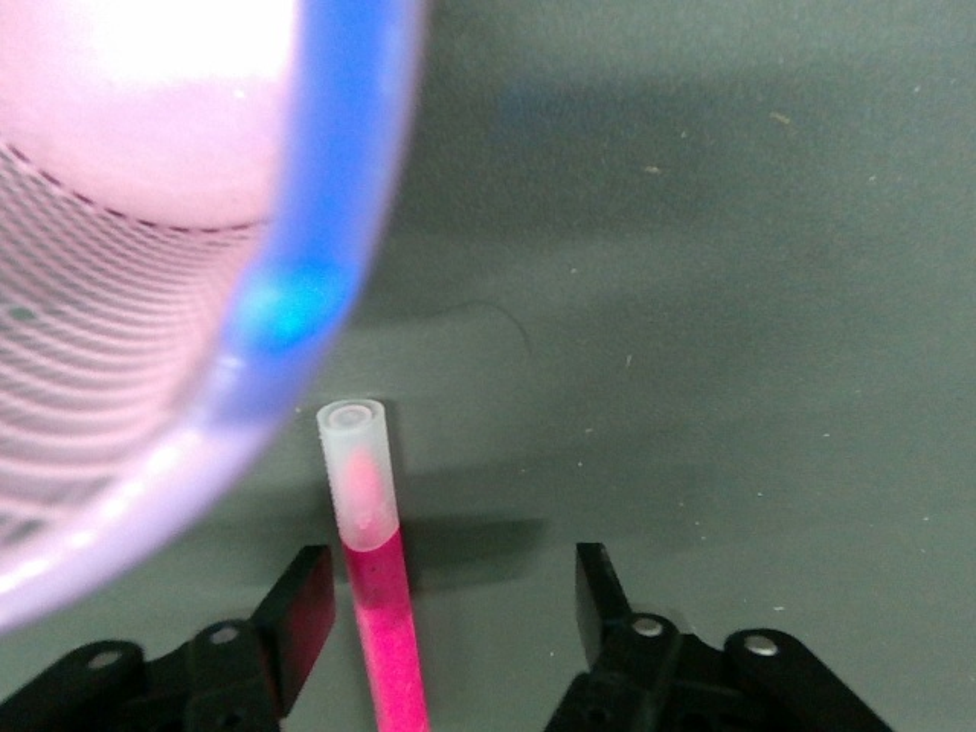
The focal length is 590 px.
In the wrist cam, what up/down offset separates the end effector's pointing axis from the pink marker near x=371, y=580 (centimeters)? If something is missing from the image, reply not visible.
About 0.8 cm up.
